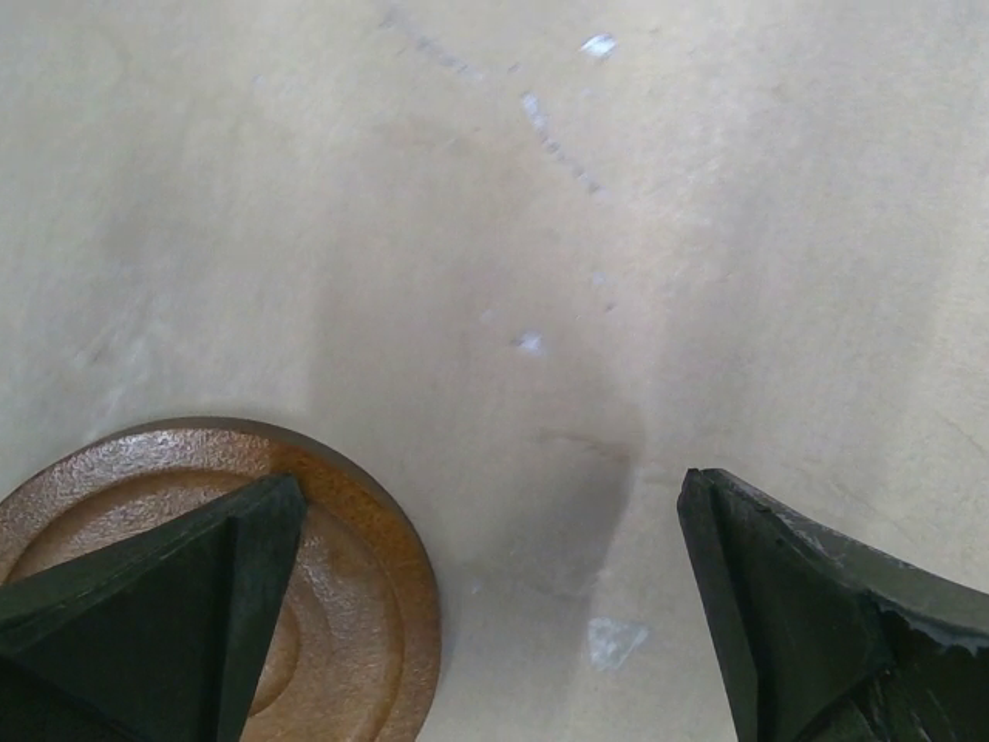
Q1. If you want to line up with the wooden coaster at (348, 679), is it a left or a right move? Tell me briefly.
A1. Confirmed: left.

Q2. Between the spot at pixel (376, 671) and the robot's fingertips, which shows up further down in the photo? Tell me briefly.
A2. In the photo, the spot at pixel (376, 671) appears further down.

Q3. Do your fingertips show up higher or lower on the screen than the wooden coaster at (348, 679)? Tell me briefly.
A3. The fingertips are higher in the photo.

